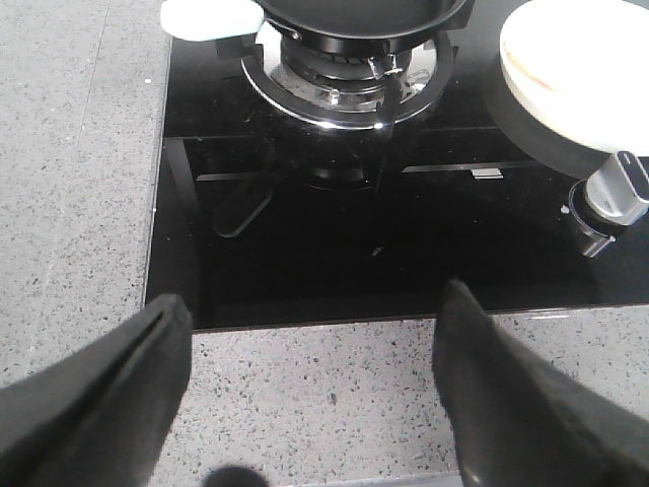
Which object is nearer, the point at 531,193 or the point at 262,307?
the point at 262,307

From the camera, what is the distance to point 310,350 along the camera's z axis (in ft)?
0.954

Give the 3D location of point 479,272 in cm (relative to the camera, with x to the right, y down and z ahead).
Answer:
(10.0, 3.3, 32.3)

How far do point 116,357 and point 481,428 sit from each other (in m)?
0.065

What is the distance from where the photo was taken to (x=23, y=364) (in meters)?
0.281

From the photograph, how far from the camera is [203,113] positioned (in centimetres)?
38.6

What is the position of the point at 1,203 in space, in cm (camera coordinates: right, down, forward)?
(-21.8, -1.2, 33.7)

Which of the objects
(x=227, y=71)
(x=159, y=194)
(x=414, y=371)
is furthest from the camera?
(x=227, y=71)

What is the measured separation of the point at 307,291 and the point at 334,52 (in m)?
0.156

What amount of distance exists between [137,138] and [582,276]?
326 mm

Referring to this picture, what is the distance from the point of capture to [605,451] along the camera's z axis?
0.207ft

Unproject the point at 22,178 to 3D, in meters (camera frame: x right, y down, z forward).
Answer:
(-0.210, -0.030, 0.349)

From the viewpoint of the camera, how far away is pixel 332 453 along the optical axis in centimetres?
26.3

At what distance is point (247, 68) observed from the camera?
0.397 m

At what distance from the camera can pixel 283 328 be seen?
297mm

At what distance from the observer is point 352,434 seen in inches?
10.56

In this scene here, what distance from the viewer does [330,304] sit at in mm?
306

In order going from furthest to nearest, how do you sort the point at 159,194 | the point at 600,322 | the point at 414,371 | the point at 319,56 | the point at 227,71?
the point at 227,71, the point at 319,56, the point at 159,194, the point at 600,322, the point at 414,371

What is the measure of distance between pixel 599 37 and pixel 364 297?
339mm

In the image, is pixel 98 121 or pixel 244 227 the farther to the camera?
pixel 98 121

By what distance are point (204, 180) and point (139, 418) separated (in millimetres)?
278

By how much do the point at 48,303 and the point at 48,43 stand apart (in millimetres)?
246
